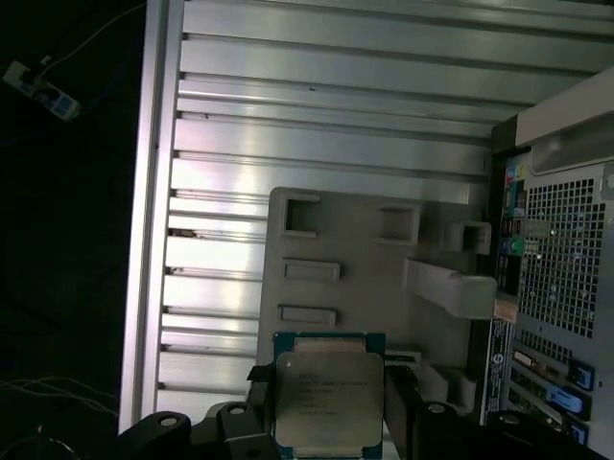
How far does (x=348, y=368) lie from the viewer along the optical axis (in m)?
0.145

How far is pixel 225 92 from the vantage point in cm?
37.7

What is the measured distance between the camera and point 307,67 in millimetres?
379

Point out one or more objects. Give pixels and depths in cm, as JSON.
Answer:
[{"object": "grey tray", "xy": [364, 244], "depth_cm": 38.1}, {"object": "computer case", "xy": [566, 239], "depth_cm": 28.3}, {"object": "cpu", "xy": [329, 402], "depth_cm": 14.4}]

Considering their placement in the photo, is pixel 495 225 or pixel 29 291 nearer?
pixel 495 225

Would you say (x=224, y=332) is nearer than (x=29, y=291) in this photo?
Yes

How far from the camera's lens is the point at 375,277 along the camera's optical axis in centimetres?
38.2

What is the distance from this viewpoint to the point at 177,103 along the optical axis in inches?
14.78

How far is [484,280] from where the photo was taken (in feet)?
0.809

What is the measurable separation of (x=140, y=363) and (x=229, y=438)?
338mm

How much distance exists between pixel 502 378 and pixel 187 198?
364mm

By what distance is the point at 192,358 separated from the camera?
387 millimetres

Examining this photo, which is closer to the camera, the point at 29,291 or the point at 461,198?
the point at 461,198

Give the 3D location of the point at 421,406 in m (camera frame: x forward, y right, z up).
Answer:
(0.112, 0.034, -0.051)

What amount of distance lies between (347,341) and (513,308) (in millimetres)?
255

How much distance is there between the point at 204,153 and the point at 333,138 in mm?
130

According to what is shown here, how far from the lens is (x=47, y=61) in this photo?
1126 millimetres

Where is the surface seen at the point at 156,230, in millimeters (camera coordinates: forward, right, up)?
(379, -150, 4)
